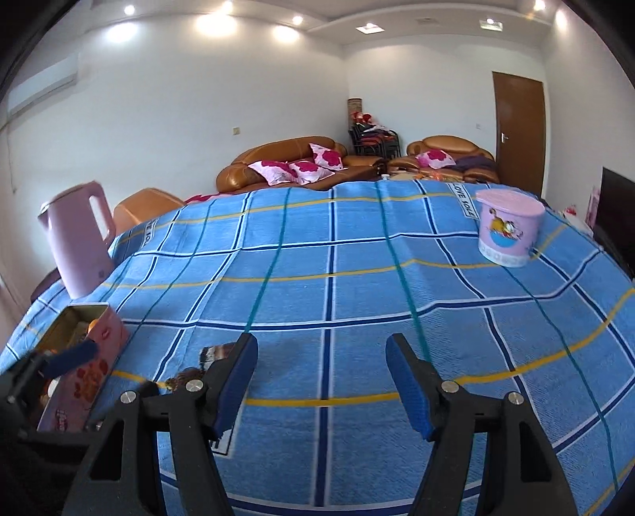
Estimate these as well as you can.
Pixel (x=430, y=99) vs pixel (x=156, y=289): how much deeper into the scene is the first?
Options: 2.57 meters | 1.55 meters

2.57 meters

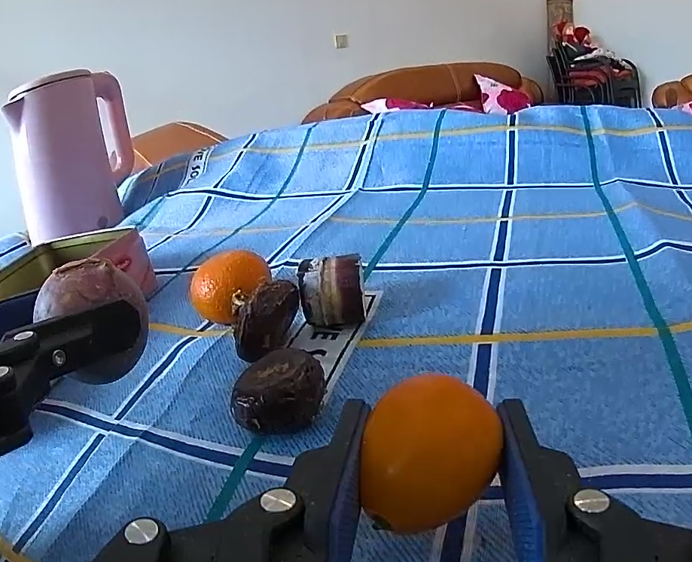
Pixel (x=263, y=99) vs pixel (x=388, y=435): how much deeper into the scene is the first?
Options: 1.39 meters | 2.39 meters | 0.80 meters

2.39 meters

